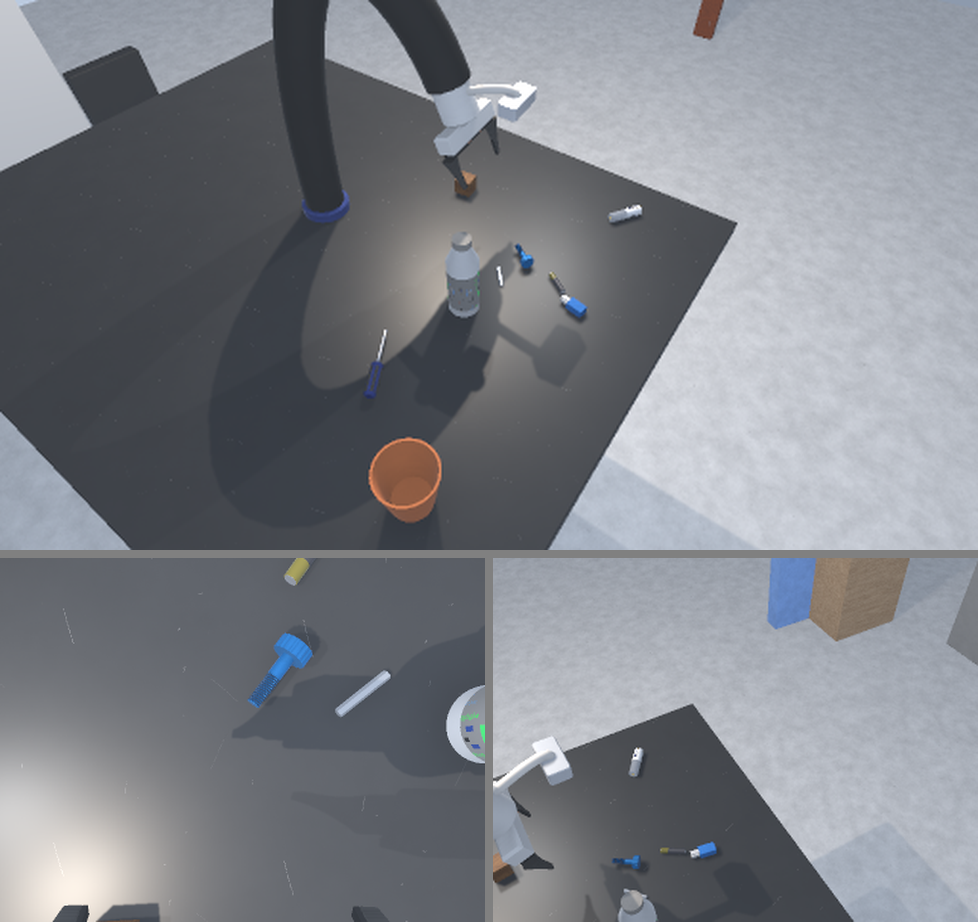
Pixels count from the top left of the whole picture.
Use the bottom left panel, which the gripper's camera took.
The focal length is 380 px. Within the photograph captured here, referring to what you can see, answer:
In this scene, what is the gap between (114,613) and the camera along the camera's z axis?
0.876ft

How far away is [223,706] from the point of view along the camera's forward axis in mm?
271

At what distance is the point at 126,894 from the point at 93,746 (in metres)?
0.111

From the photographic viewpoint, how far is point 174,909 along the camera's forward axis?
0.874ft

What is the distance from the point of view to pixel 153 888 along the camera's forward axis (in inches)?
10.45

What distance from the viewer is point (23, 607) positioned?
0.861ft

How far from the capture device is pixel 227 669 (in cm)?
27.2

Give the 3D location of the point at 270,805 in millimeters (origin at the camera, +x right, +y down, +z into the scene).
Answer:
(18, 47, 272)

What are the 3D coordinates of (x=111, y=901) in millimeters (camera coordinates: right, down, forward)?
(-97, 119, 263)

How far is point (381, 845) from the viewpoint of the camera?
0.277 metres

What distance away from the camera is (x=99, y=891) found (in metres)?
0.263

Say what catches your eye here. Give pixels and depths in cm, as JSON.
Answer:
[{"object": "bolt", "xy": [288, 656], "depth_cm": 25.8}]
